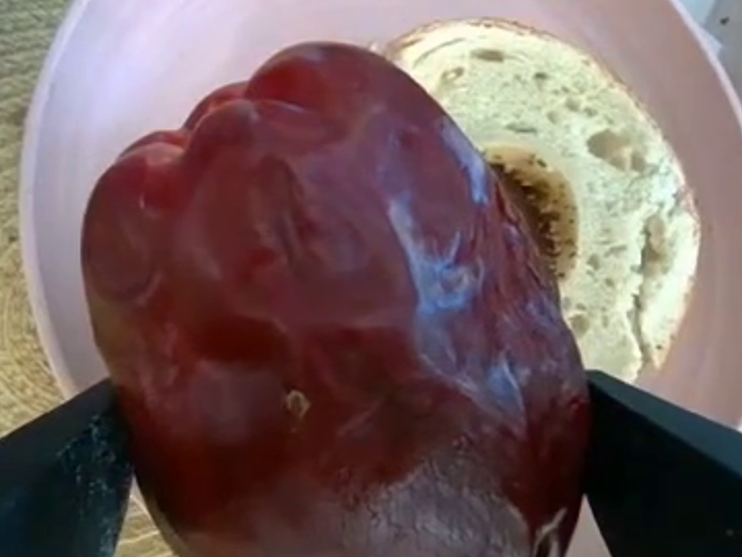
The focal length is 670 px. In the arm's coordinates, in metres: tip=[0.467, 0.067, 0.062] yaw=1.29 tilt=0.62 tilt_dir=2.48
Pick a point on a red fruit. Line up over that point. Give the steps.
Red fruit: at (339, 331)
Going straight down, the gripper lands at: (354, 403)
Offset right in the picture: about -0.013 m
Offset up in the picture: about 0.007 m
Picture right, in the arm's axes = (cos(yaw), sin(yaw)) = (cos(1.29), sin(1.29)) = (0.277, 0.961)
Picture up, in the arm's axes = (-sin(yaw), cos(yaw)) = (-0.961, 0.277)
Move = offset right * picture right + offset up * picture up = -0.013 * (0.277, 0.961) + 0.007 * (-0.961, 0.277) = (-0.010, -0.011) m
New position = tip + move = (0.467, 0.067) + (-0.010, -0.011) = (0.457, 0.056) m
Length of the move = sqrt((-0.010)^2 + (-0.011)^2) = 0.015 m
Lined up before the move (within 0.02 m)? 0.015 < 0.02, so yes
